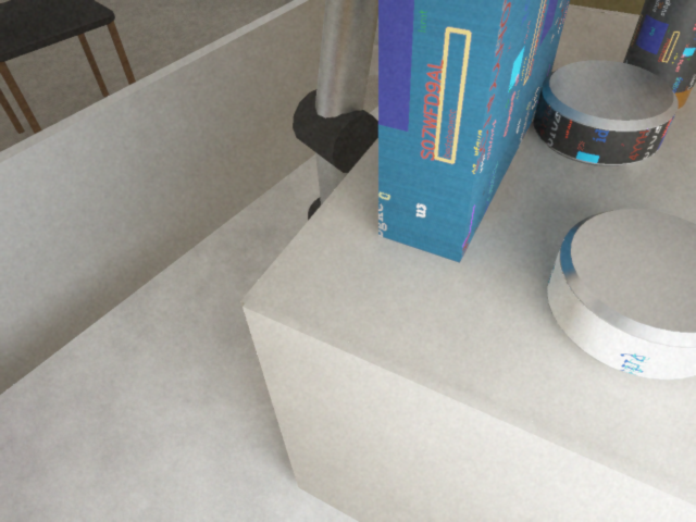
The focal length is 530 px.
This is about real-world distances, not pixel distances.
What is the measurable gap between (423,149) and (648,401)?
154mm

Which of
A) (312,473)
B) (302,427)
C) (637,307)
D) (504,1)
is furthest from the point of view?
(312,473)

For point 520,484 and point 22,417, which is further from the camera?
point 22,417

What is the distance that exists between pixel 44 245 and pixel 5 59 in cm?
136.3

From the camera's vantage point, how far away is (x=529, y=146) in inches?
14.55

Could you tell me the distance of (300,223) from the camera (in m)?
0.717

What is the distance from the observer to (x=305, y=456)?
407 mm

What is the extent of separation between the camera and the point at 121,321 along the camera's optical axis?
618 mm

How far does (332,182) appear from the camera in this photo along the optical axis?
613mm

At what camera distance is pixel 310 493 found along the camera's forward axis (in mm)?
473

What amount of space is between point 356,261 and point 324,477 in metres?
0.210

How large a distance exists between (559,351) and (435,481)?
117 mm

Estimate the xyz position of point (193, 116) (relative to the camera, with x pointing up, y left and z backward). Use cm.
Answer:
(20.9, 22.5, -76.9)

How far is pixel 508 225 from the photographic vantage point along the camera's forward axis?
31.7 cm

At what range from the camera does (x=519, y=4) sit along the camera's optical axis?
0.220 m

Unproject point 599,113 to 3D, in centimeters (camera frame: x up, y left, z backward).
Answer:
(9.2, -15.7, -33.1)
